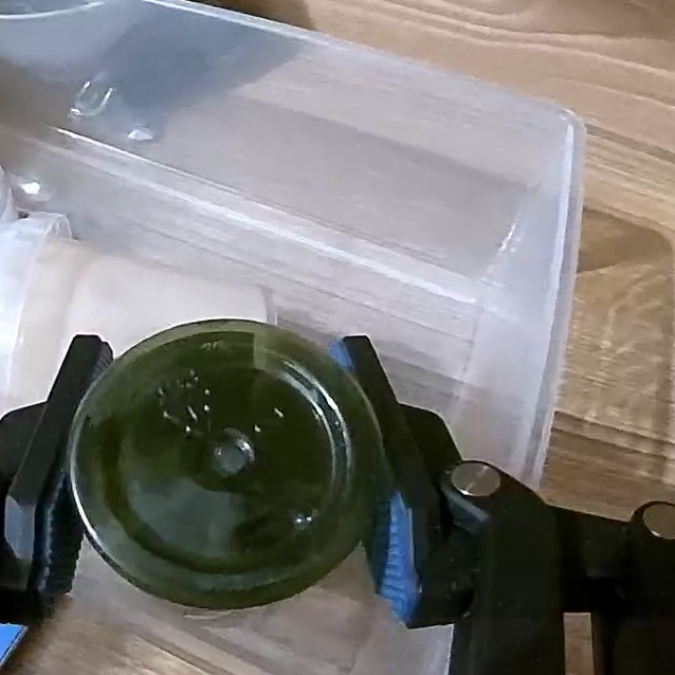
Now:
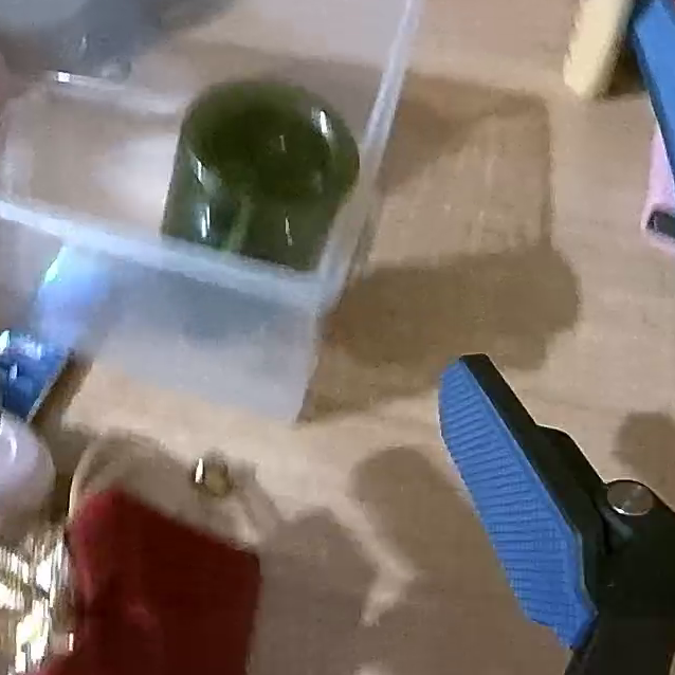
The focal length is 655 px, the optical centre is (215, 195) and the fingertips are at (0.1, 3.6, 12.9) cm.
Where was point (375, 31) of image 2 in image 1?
[505, 155]
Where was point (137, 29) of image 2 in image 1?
[178, 78]
